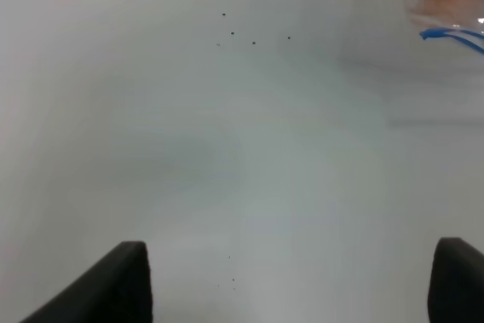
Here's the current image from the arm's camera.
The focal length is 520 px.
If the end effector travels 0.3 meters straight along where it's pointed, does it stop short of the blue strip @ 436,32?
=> yes
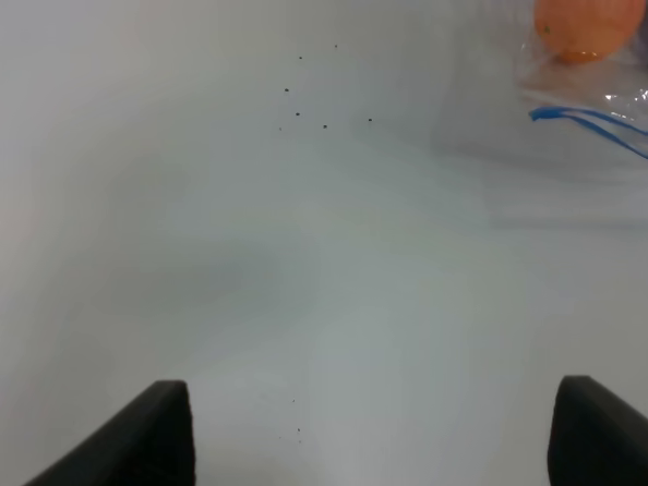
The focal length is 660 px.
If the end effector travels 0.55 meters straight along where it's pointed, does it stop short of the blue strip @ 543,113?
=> no
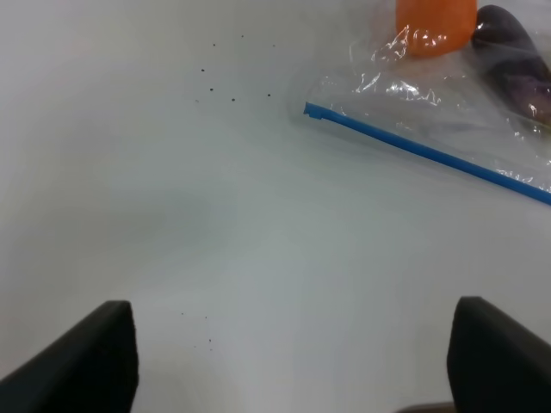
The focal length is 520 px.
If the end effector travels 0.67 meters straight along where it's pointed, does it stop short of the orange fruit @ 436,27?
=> no
